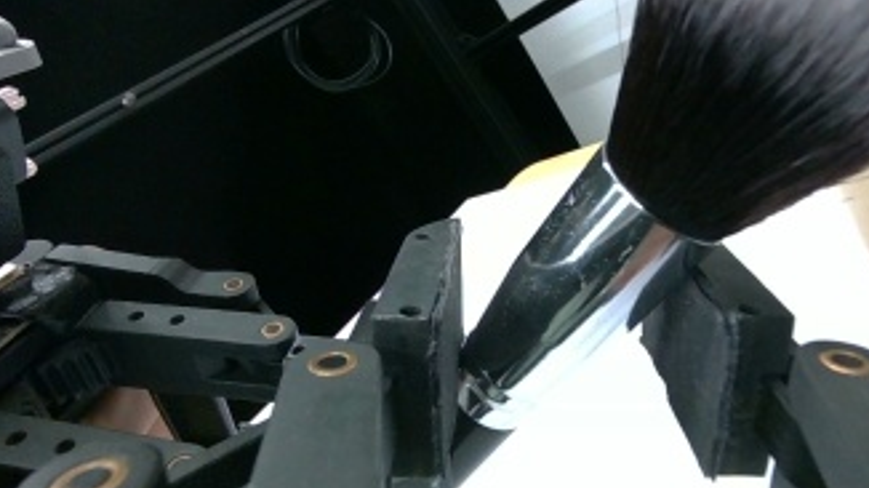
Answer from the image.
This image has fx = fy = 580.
The silver ferrule sits toward which compass direction, west or east, if this photo was taken with the camera level and looking north? Answer in JSON.
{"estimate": "east"}
If I poke the silver ferrule on its left side, will it slide toward the centre of the photo? Answer in JSON.
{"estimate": "no"}
